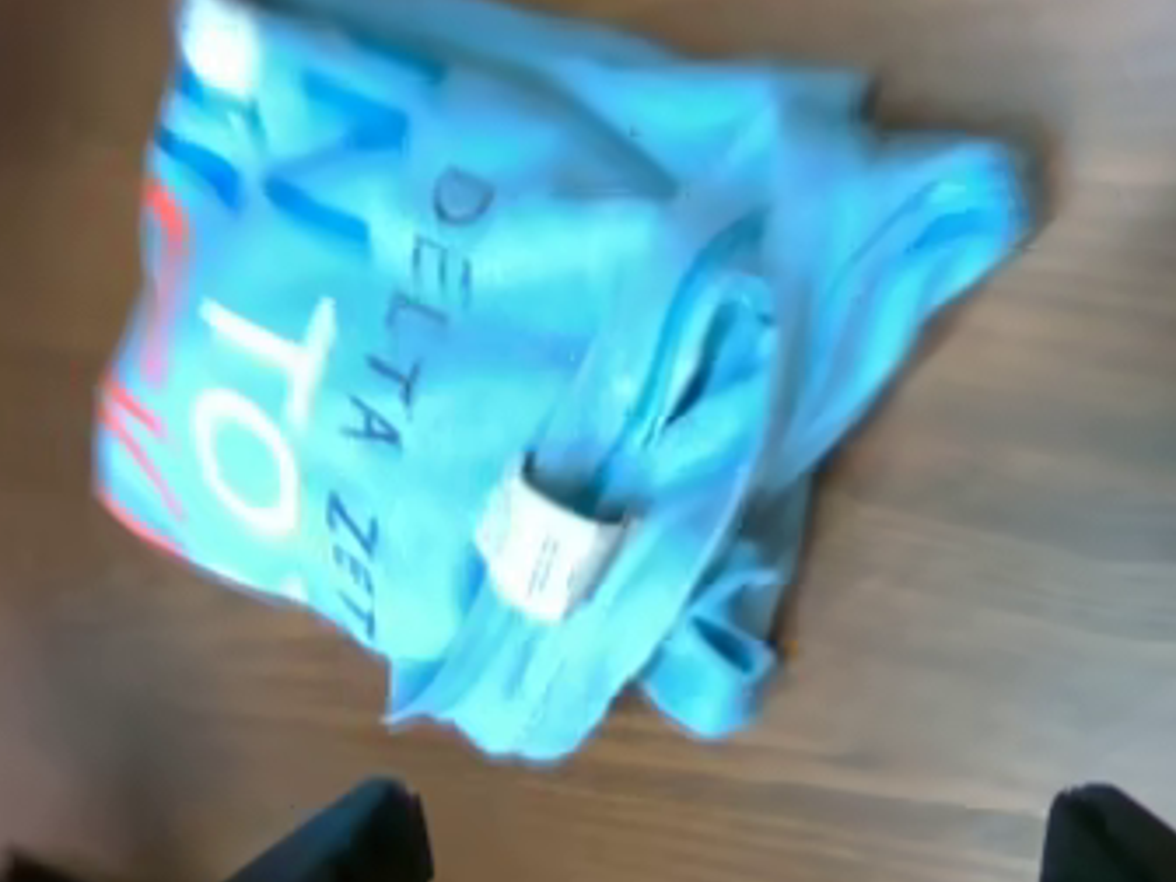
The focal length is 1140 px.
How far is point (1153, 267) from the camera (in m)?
0.234
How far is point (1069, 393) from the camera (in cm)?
25.1
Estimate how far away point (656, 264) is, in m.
0.232
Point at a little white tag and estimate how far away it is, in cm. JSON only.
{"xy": [544, 547], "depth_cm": 24.3}
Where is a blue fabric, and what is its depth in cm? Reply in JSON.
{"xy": [558, 243], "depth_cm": 24.2}
